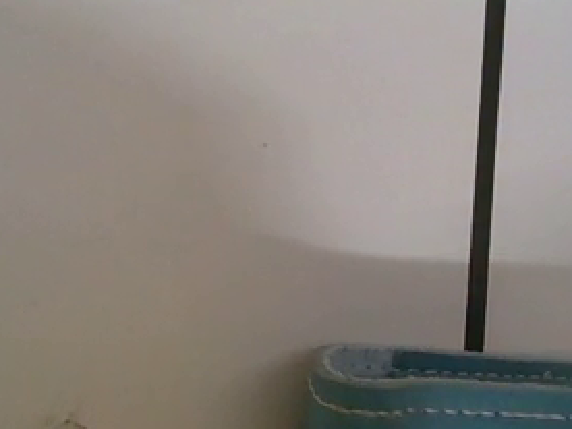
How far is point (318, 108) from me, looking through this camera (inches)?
4.3 in.
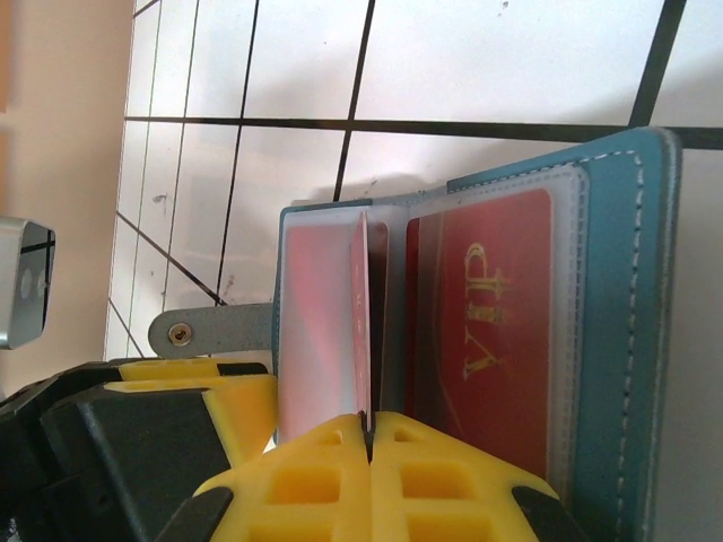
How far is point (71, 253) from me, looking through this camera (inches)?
20.6 in.
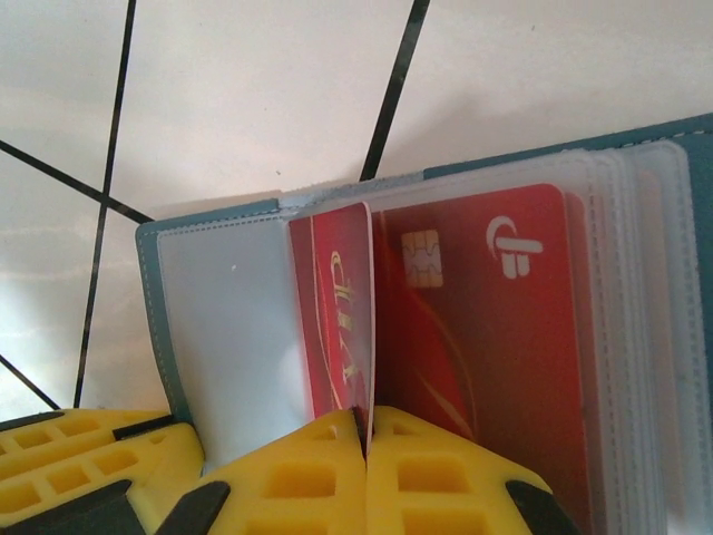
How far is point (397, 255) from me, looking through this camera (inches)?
3.9 in.
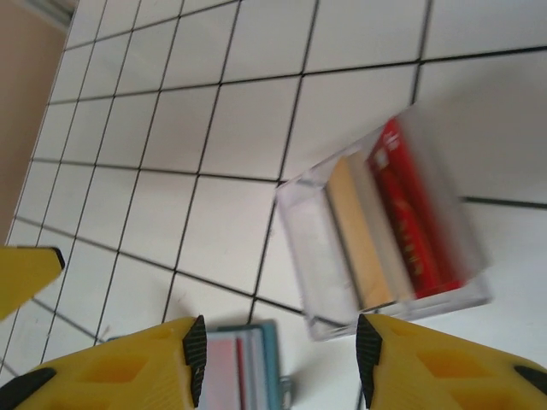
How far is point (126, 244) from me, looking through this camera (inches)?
15.2 in.
